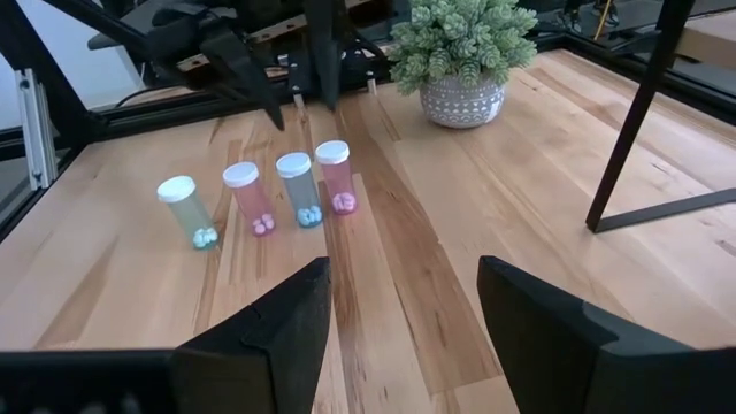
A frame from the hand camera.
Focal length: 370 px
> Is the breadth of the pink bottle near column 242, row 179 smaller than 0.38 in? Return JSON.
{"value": false}
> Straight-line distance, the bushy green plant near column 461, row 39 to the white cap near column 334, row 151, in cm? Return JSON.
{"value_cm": 16.3}
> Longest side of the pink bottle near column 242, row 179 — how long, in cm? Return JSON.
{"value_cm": 6.5}
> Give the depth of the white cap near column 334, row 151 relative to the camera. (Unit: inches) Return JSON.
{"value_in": 11.8}
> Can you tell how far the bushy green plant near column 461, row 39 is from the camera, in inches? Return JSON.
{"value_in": 13.5}
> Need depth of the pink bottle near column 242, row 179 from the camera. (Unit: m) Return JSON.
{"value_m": 0.287}
